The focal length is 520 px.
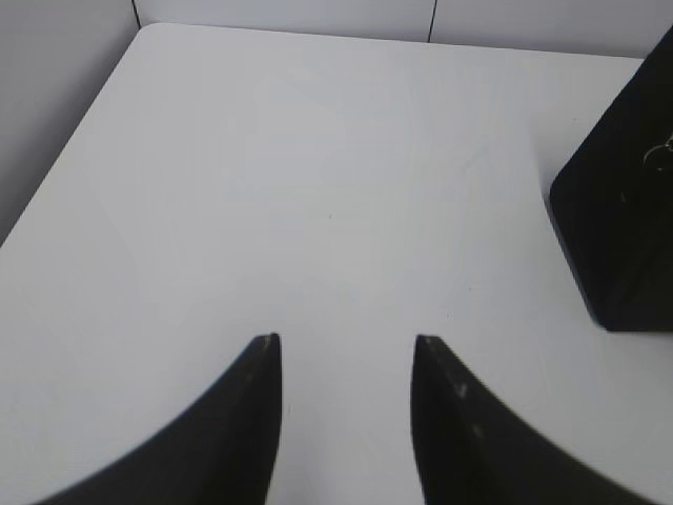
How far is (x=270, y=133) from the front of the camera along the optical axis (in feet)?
1.607

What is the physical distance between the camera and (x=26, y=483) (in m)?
0.274

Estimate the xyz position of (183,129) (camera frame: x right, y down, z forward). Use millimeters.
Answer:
(-143, -99, 486)

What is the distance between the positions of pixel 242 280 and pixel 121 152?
7.23 inches

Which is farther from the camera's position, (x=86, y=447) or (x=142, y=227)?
(x=142, y=227)

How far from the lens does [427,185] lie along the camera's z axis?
17.67 inches

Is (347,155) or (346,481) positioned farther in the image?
(347,155)

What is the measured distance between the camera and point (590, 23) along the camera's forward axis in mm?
641

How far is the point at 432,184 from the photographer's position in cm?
45.0

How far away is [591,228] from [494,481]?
0.351 meters

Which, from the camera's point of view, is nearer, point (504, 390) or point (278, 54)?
point (504, 390)

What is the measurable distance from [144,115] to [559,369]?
0.417 metres

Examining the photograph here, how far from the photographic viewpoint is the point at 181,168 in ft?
1.468

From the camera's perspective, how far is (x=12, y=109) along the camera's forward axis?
427mm

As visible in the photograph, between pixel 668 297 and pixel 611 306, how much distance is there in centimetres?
3.3

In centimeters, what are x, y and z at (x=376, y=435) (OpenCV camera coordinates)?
(2.3, 11.5, 30.0)

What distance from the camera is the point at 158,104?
0.512 m
